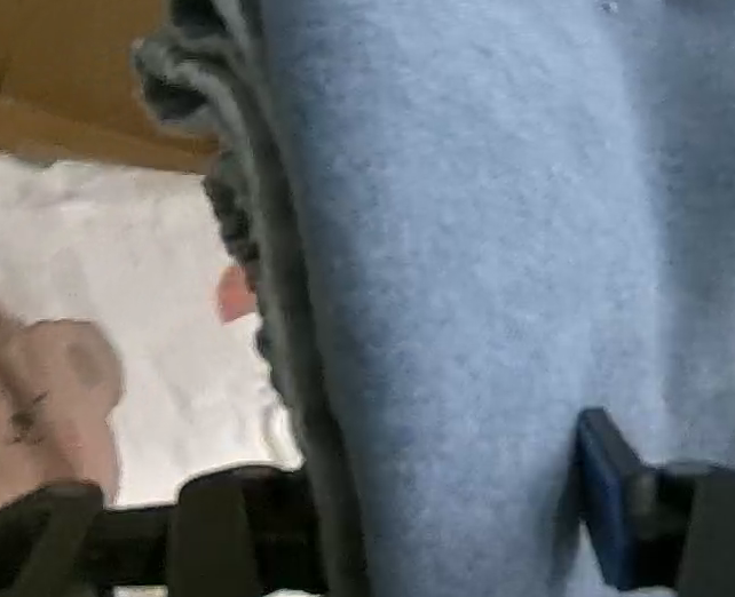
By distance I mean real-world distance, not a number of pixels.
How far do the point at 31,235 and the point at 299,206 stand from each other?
1.944ft

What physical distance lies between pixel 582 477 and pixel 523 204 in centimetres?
4.1

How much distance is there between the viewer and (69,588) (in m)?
0.08

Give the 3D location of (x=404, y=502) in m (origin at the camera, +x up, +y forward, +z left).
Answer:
(-0.025, 0.105, -0.004)

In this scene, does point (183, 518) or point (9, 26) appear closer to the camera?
point (183, 518)

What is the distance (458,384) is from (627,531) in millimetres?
28

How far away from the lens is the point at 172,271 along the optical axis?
0.69 metres

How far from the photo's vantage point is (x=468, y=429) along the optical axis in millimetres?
109

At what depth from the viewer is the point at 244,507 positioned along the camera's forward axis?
0.335 feet

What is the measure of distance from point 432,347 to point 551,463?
2.7cm

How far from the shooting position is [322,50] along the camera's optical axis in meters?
0.11

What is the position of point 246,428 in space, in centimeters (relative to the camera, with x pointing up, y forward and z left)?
(-10.1, 66.7, 9.5)

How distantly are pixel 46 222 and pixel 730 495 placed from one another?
643mm

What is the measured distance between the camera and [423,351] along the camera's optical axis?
4.21 inches

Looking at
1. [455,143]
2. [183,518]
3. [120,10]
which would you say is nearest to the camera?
[183,518]

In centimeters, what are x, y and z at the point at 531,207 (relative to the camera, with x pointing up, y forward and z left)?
(1.3, 12.7, -2.4)

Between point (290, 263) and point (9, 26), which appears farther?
point (9, 26)

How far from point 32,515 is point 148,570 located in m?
0.01

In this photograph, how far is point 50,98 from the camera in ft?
2.32

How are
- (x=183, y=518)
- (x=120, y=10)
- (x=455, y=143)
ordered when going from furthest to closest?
(x=120, y=10)
(x=455, y=143)
(x=183, y=518)

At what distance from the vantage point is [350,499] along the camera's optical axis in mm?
107

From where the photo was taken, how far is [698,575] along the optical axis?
2.96 inches

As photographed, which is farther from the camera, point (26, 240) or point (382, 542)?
point (26, 240)
